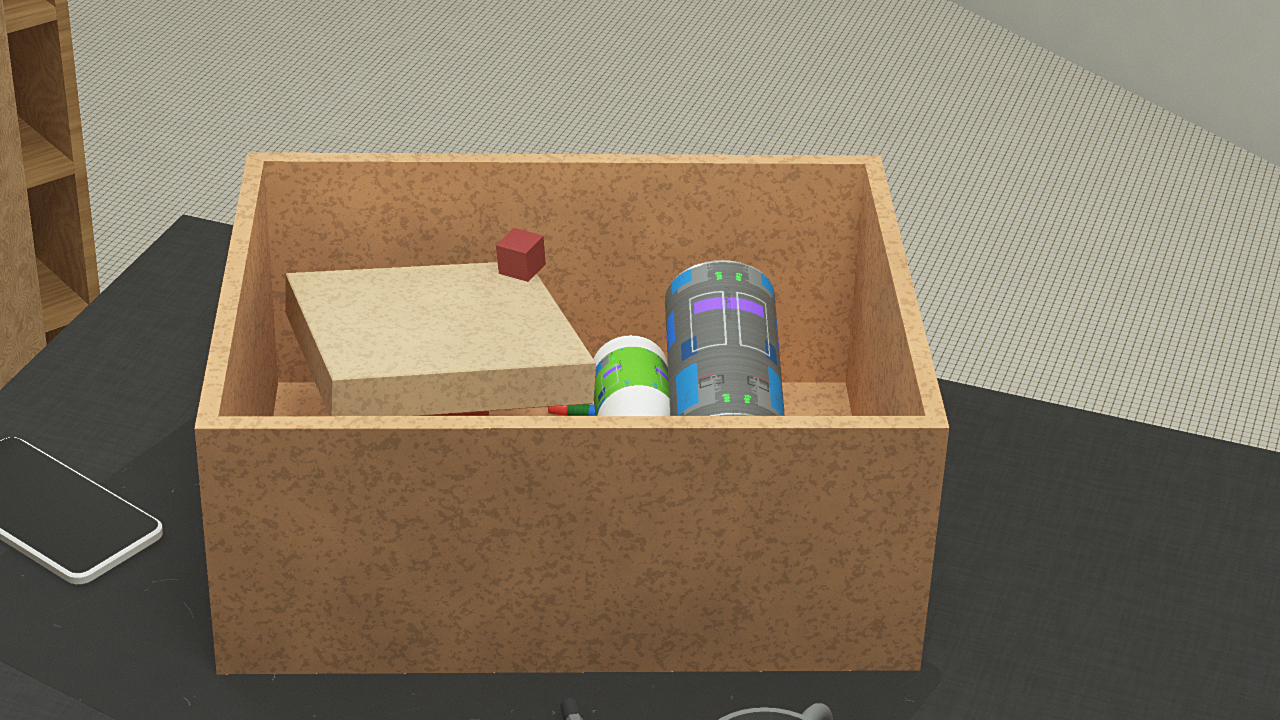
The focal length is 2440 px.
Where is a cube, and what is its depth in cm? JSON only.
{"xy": [521, 254], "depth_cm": 150.9}
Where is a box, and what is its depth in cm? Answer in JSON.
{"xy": [435, 341], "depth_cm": 143.1}
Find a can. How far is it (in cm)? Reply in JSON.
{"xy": [723, 342], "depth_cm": 140.6}
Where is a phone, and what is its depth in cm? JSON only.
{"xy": [66, 516], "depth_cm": 148.4}
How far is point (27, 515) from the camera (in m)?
1.48
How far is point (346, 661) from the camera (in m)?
1.38
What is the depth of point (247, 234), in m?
1.45
